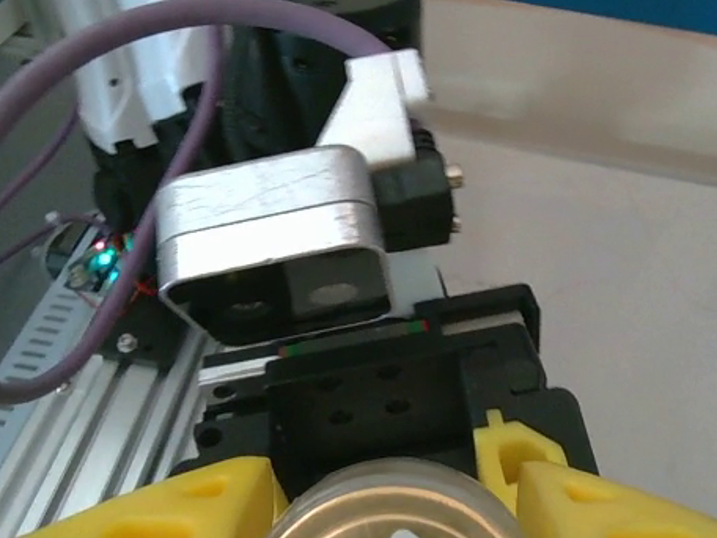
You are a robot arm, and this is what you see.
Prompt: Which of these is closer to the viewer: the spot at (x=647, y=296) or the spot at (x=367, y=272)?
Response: the spot at (x=367, y=272)

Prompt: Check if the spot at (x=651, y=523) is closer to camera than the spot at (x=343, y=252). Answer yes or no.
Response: yes

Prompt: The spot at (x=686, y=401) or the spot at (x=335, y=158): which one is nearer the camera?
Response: the spot at (x=335, y=158)

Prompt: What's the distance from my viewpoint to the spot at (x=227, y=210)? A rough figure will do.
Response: about 113 mm

